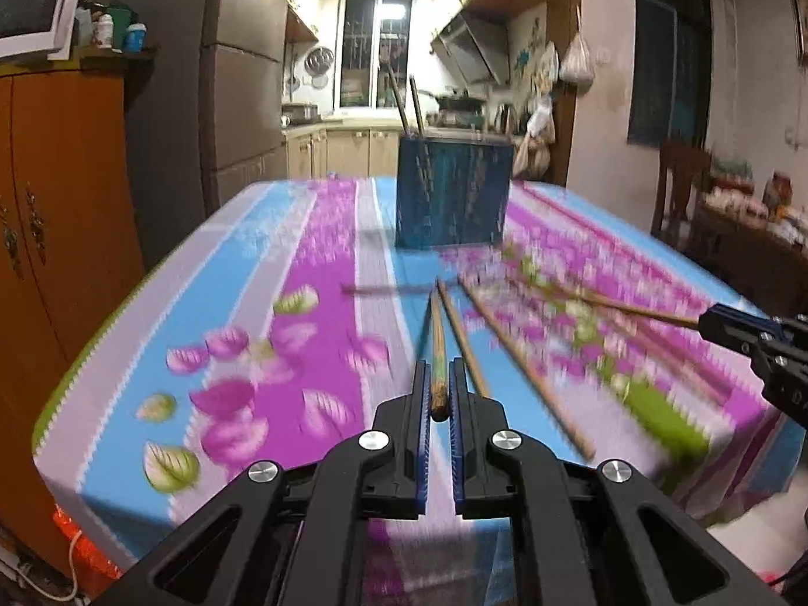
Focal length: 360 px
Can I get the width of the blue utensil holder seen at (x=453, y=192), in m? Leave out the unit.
0.141

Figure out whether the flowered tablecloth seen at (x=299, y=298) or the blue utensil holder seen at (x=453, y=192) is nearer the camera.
flowered tablecloth

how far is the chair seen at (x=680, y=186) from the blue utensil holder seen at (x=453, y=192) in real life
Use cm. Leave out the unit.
200.1

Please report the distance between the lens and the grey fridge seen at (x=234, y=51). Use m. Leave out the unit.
0.750

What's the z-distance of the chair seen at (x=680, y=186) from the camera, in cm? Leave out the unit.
174.7

